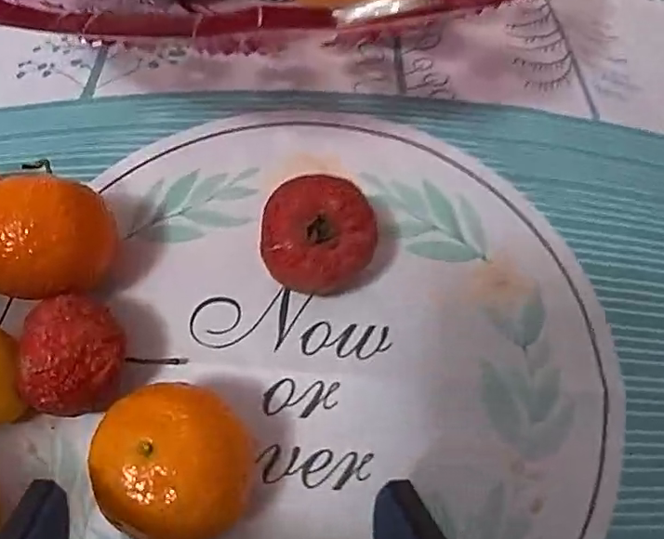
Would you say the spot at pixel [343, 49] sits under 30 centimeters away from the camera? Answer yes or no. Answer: yes
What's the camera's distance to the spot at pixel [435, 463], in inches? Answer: Close to 5.8 inches.
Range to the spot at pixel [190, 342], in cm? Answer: It's roughly 16.2 centimeters from the lens.
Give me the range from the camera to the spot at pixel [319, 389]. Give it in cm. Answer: 15.6 centimeters, roughly.
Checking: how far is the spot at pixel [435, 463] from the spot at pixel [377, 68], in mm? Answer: About 152 millimeters, straight-line.
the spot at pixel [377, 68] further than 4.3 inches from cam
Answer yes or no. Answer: yes
